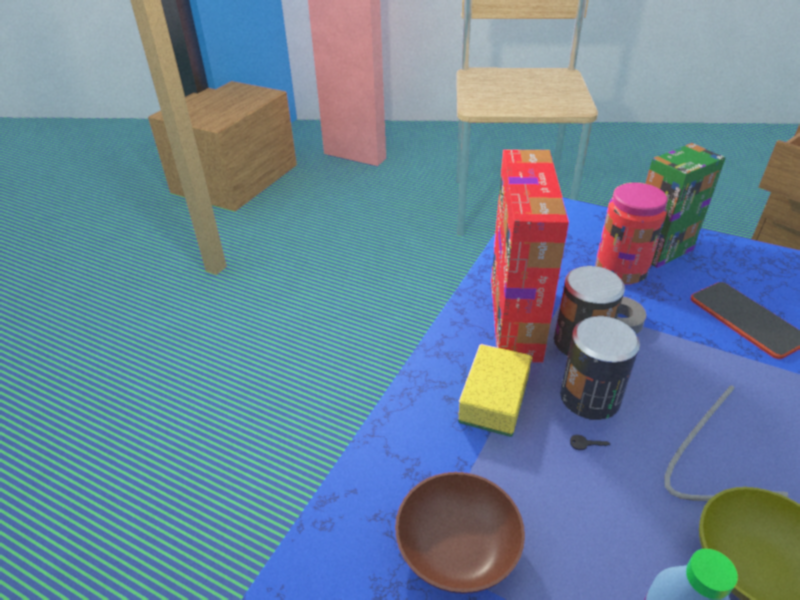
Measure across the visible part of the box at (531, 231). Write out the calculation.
True size ≈ 26.6 cm
Edges: (520, 352), (539, 150)
Size in pixels = sqrt((539 - 520)^2 + (352 - 150)^2) = 203 px
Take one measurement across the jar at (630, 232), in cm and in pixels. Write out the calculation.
True size ≈ 7.9 cm
Edges: (604, 224), (657, 241)
Size in pixels = sqrt((657 - 604)^2 + (241 - 224)^2) = 56 px
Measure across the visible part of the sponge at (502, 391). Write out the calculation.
True size ≈ 6.8 cm
Edges: (466, 382), (522, 397)
Size in pixels = sqrt((522 - 466)^2 + (397 - 382)^2) = 58 px
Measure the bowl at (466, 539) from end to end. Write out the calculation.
True size ≈ 12.3 cm
Edges: (414, 487), (505, 577)
Size in pixels = sqrt((505 - 414)^2 + (577 - 487)^2) = 128 px
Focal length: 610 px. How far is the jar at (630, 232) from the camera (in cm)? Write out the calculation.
Distance = focal length * true size / size in pixels = 610 * 7.9 / 56 = 86.1 cm
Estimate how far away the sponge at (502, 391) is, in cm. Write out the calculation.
Distance = focal length * true size / size in pixels = 610 * 6.8 / 58 = 71.5 cm
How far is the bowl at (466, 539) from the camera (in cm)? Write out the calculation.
Distance = focal length * true size / size in pixels = 610 * 12.3 / 128 = 58.6 cm
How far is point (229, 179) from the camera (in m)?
2.29
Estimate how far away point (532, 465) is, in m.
0.70
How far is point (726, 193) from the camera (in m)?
2.41
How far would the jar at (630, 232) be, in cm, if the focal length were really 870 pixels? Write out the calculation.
Distance = focal length * true size / size in pixels = 870 * 7.9 / 56 = 122.7 cm
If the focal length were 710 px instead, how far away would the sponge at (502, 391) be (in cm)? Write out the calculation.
Distance = focal length * true size / size in pixels = 710 * 6.8 / 58 = 83.2 cm
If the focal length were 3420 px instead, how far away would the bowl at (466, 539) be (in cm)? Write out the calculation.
Distance = focal length * true size / size in pixels = 3420 * 12.3 / 128 = 328.6 cm
